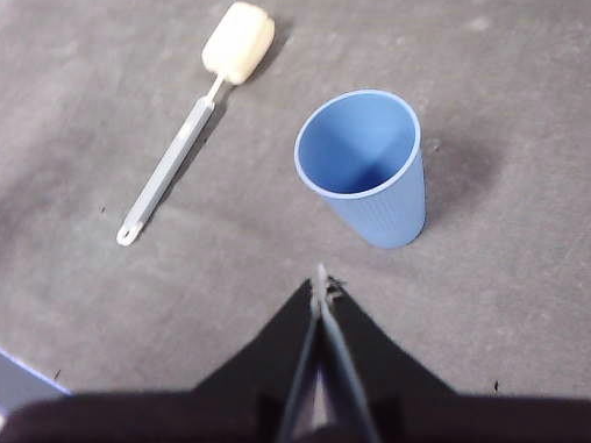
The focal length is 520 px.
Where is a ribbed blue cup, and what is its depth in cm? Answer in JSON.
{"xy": [356, 151], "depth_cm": 39.9}
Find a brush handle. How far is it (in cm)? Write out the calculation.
Location: (165, 170)
Endpoints: (120, 245), (213, 91)
Apparent size = sqrt((213 - 120)^2 + (245 - 91)^2) = 180 px
True size ≈ 17.8 cm
Distance = focal length * true size / apparent size = 520 * 17.8 / 180 = 51.4 cm
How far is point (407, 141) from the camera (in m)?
0.358
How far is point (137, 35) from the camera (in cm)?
65.7
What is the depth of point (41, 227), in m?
0.536
